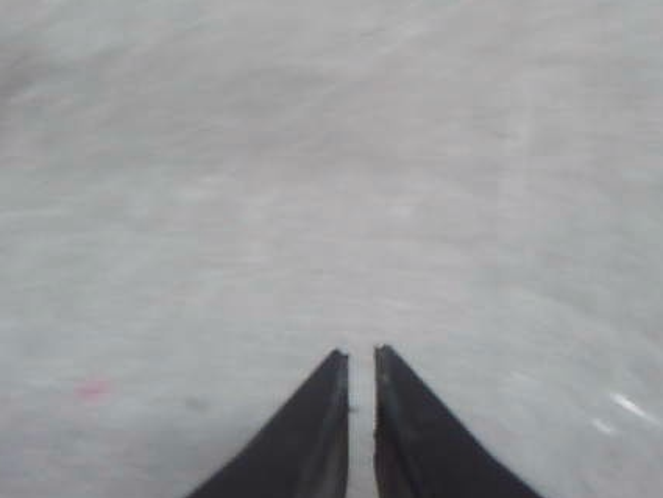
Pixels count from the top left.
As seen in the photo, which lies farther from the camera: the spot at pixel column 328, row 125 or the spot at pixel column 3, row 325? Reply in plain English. Comparing the spot at pixel column 3, row 325 and the spot at pixel column 328, row 125, the more distant object is the spot at pixel column 328, row 125.
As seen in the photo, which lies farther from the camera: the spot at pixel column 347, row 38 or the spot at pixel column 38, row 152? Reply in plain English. Comparing the spot at pixel column 38, row 152 and the spot at pixel column 347, row 38, the more distant object is the spot at pixel column 347, row 38.
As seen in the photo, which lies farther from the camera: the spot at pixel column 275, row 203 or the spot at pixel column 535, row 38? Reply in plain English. Comparing the spot at pixel column 535, row 38 and the spot at pixel column 275, row 203, the more distant object is the spot at pixel column 535, row 38.
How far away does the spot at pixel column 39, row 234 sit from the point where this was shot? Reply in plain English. The estimated depth of the spot at pixel column 39, row 234 from the camera is 29.7 cm.
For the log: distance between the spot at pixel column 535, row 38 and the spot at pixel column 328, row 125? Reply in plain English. The direct distance between the spot at pixel column 535, row 38 and the spot at pixel column 328, row 125 works out to 15.6 cm.
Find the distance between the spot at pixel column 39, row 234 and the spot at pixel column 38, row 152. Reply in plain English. Measured point to point, the spot at pixel column 39, row 234 and the spot at pixel column 38, row 152 are 5.2 cm apart.
